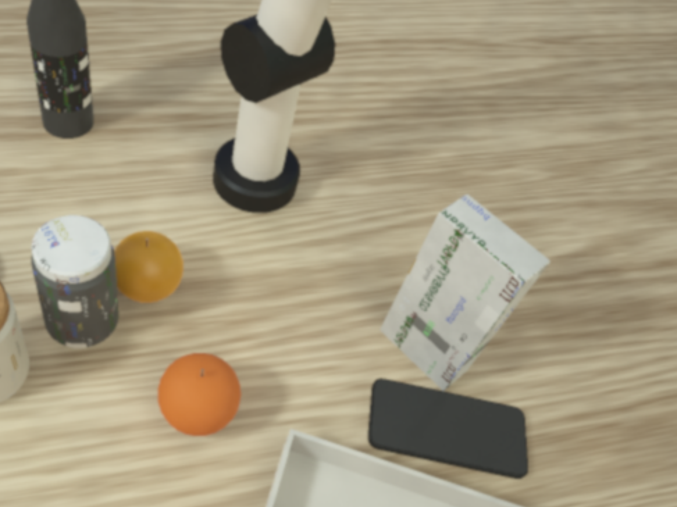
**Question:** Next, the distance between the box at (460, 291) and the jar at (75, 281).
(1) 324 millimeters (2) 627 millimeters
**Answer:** (1) 324 millimeters

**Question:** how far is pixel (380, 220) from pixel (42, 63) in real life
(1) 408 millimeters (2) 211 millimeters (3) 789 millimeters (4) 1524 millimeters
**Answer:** (1) 408 millimeters

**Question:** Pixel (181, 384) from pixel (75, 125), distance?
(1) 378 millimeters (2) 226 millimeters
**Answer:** (1) 378 millimeters

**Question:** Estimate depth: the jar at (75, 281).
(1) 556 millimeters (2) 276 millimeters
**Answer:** (1) 556 millimeters

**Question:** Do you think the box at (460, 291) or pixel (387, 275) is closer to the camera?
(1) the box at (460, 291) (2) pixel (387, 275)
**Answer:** (1) the box at (460, 291)

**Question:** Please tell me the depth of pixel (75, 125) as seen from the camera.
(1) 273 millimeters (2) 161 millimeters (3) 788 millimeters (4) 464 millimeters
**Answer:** (3) 788 millimeters

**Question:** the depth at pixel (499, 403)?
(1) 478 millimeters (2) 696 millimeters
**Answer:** (2) 696 millimeters

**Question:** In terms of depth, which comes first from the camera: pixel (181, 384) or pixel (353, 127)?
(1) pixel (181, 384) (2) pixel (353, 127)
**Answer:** (1) pixel (181, 384)

